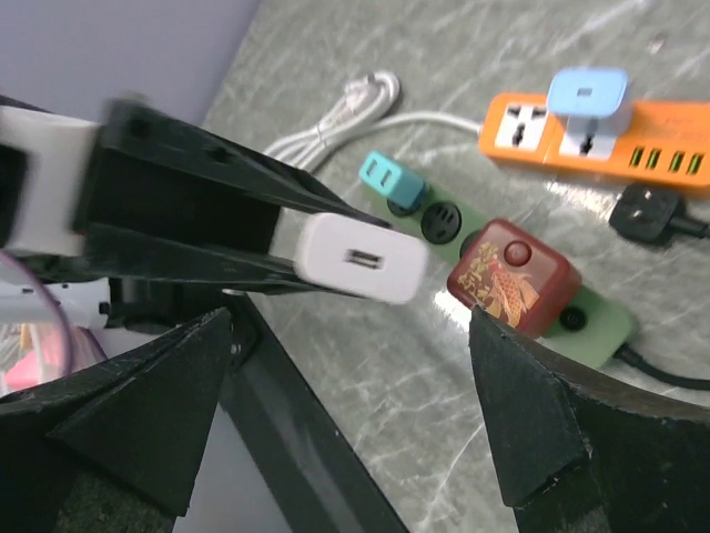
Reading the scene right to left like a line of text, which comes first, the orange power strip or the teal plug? the orange power strip
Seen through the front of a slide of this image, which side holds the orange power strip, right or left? right
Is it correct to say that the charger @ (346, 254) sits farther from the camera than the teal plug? no
